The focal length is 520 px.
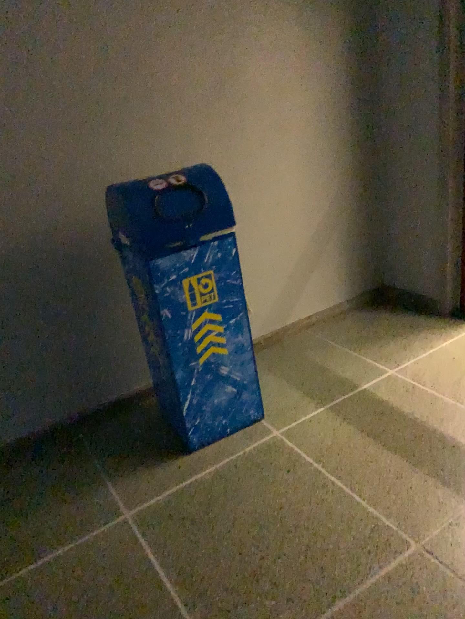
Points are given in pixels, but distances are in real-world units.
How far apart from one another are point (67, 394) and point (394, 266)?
6.51ft

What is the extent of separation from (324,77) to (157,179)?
51.1 inches

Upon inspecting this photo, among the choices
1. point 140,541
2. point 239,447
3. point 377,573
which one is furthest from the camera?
point 239,447

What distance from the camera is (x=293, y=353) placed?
2.76 meters

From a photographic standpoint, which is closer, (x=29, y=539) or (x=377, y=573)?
(x=377, y=573)

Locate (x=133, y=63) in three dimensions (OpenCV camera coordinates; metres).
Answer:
(-0.40, -0.98, 2.10)

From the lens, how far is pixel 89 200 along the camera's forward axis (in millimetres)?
2186

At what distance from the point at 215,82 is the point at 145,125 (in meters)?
0.39

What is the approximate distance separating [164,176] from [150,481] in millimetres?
1165

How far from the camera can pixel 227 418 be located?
85.0 inches

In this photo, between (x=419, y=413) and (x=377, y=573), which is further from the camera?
(x=419, y=413)

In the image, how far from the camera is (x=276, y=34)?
94.4 inches

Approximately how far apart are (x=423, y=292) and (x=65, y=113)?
6.82 feet

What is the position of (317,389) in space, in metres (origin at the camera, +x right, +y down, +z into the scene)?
(0.40, 0.41, 2.43)

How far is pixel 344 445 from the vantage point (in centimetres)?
204

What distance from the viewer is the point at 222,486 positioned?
193 cm

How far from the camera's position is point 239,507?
5.97 feet

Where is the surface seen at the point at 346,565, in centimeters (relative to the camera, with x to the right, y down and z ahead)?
(34, 79, 154)

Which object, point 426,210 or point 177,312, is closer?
point 177,312

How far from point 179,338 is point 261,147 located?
1.12m

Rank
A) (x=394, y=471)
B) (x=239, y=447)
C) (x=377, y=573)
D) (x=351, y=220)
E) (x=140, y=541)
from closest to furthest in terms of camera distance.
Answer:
(x=377, y=573), (x=140, y=541), (x=394, y=471), (x=239, y=447), (x=351, y=220)

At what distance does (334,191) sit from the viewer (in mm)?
2842

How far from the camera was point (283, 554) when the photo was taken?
1616 millimetres
